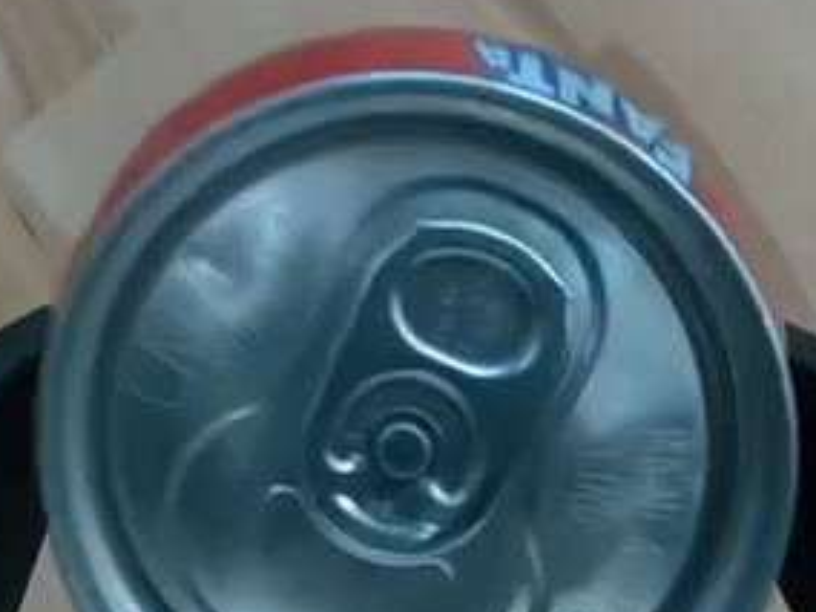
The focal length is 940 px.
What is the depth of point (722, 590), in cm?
6.7
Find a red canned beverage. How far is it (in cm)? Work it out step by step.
Location: (423, 435)
Endpoints: (47, 372), (782, 372)
Span in the image = 782 - 47 = 735 px
Real span ≈ 5.4 cm
Depth = focal length × real span / span in the image = 940 × 5.4 / 735 = 6.9 cm
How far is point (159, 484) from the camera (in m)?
0.071
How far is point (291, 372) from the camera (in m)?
0.070
